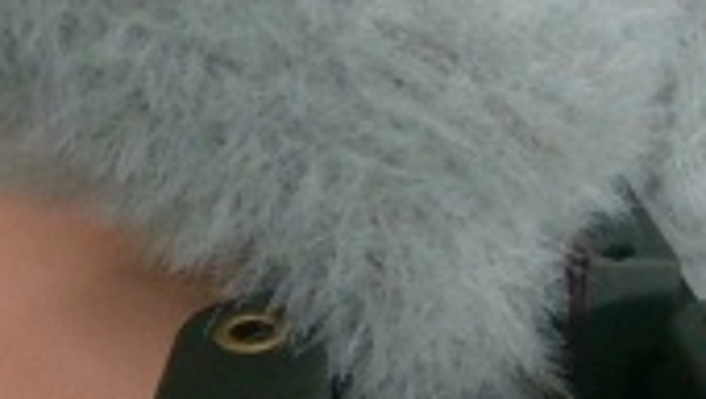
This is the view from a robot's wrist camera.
How much is the distance from pixel 637,388 to pixel 114,180, in centimetres? No need to be exact. Reply in plain English.
Answer:
That's roughly 5 cm.
What distance separates pixel 292,355 from the camera, in centimetres? No need to be exact. Reply in plain English.
Answer:
Pixel 292,355 sits about 7 cm away.
What distance separates pixel 541,64 from the camera, in centimetres? No need to be exact. Reply in plain English.
Answer:
8 cm, roughly.
What is the Euclidean distance between pixel 541,64 and pixel 608,388, in centimetres? No need to be exact. Reply in plain English.
Answer:
Estimated: 3 cm.
